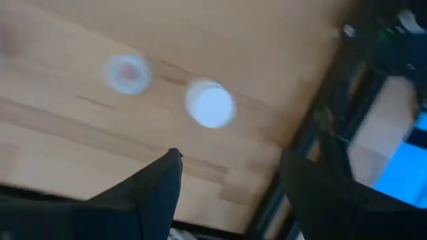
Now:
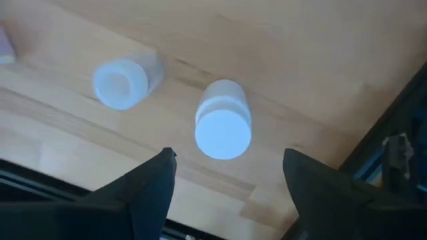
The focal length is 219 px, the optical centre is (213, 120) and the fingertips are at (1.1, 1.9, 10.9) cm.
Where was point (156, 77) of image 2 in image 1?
[146, 75]
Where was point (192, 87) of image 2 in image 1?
[175, 83]
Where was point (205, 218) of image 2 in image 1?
[187, 205]
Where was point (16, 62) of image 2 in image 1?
[3, 63]
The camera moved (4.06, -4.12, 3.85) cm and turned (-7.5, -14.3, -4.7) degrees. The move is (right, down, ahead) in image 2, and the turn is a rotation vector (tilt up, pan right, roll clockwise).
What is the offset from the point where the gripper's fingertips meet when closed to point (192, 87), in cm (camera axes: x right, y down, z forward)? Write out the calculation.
Same point in image 1: (175, 83)
Lens distortion: small
Without the rotation = (175, 83) rotated by (7.5, 14.3, 4.7) degrees = (234, 52)
Disparity in x = 234 - 192 = 42 px
Pixels from centre = 234 - 213 = 21 px
Depth = (focal length × move right - pixels from centre × move ahead) / disparity = (219 × 4.06 - 21 × 3.85) / 42 = (889.14 - 80.85) / 42 = 808.29 / 42 = 19.2 cm
Right of the camera = (x - centre x) × depth / focal length = (192 - 213) × 19.2 / 219 = -1.8 cm
Down from the camera = (y - centre y) × depth / focal length = (87 - 120) × 19.2 / 219 = -2.9 cm
From the fingertips = (right, down, depth) - fingertips = (-1.8, -2.9, 19.2) - (1.1, 1.9, 10.9) = (-2.9, -4.8, 8.3) cm
Between the fingers? no
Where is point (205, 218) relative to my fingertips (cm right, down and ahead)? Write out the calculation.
Same point in image 1: (187, 205)
Lens distortion: small
Without the rotation = (187, 205) rotated by (7.5, 14.3, 4.7) degrees = (236, 173)
Disparity in y = 173 - 218 = -45 px
Pixels from centre = 173 - 120 = 53 px
Depth = (focal length × move down - pixels from centre × move ahead) / disparity = (219 × (-4.12) - 53 × 3.85) / (-45) = (-902.28 - 204.05) / (-45) = -1106.33 / (-45) = 24.6 cm
Right of the camera = (x - centre x) × depth / focal length = (205 - 213) × 24.6 / 219 = -0.9 cm
Down from the camera = (y - centre y) × depth / focal length = (218 - 120) × 24.6 / 219 = 11.0 cm
From the fingertips = (right, down, depth) - fingertips = (-0.9, 11.0, 24.6) - (1.1, 1.9, 10.9) = (-2.0, 9.1, 13.7) cm
Between the fingers? no
